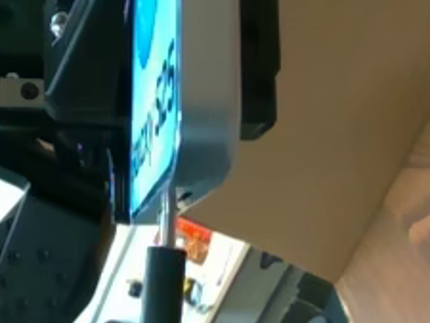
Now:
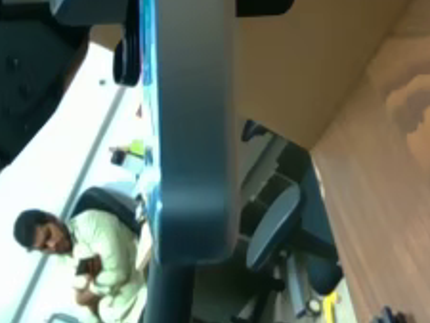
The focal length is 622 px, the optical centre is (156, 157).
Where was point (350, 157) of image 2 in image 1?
[379, 293]
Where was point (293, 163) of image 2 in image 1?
[314, 289]
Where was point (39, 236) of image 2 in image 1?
out of view
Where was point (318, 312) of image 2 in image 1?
out of view
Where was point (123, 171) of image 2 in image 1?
[141, 302]
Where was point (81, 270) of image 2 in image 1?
out of view
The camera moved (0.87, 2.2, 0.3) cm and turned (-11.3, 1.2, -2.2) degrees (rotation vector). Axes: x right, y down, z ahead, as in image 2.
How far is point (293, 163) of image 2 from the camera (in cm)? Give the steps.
In image 1: (314, 289)
Lens distortion: small
With the camera's turn undone = (314, 289) rotated by (11.3, -1.2, 2.2) degrees = (294, 170)
Shift in y = 170 - 163 = 7 px, too small to triangulate
Depth ≈ 231.4 cm
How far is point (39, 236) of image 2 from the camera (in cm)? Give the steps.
In image 1: out of view, so can't triangulate
Depth ≈ 251.1 cm
